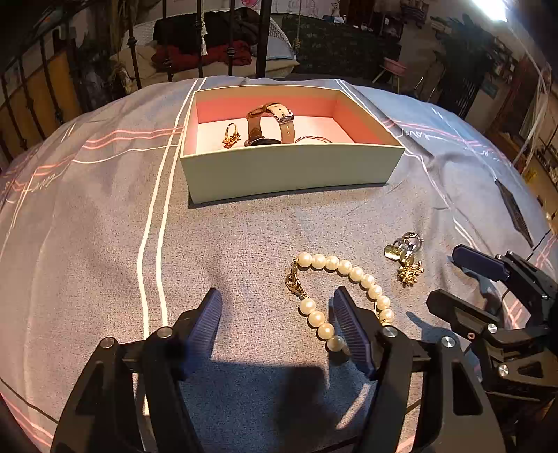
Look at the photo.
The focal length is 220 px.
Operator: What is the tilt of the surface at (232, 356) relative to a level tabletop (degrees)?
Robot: About 0 deg
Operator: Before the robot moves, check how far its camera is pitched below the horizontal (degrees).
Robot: About 52 deg
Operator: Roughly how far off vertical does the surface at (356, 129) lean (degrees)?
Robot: About 2 deg
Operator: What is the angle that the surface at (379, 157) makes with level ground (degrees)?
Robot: About 88 deg
